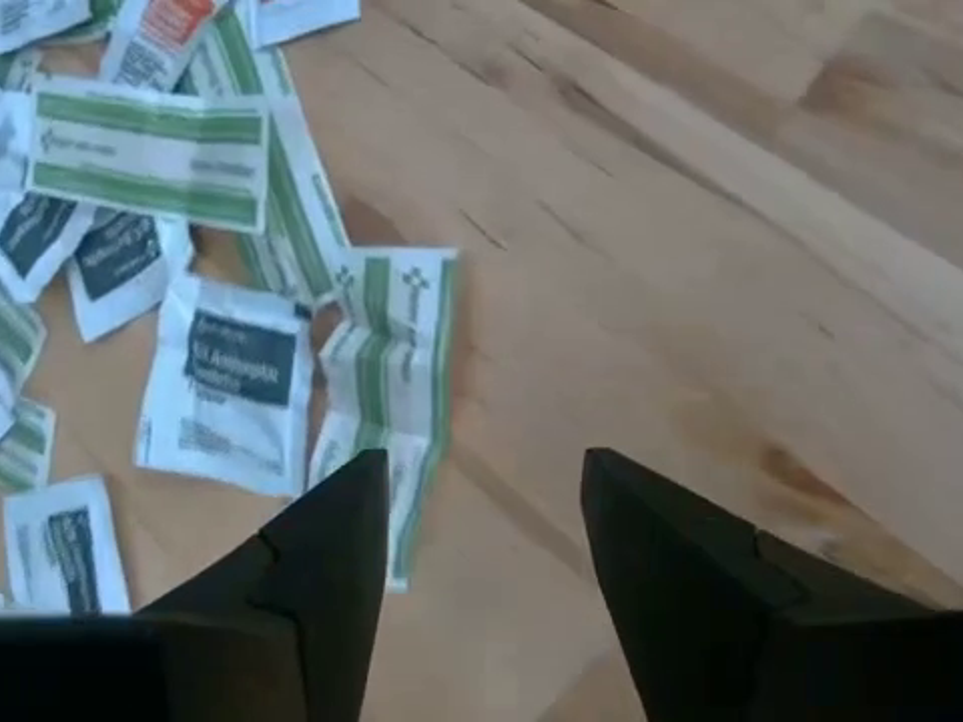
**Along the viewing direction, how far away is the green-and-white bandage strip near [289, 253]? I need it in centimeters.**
Around 16.9 centimeters.

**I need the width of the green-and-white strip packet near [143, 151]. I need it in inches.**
roughly 1.3 inches

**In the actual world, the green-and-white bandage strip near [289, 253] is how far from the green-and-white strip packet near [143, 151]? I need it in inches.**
Close to 2.3 inches.

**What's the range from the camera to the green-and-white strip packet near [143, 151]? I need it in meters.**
Roughly 0.185 meters from the viewpoint.

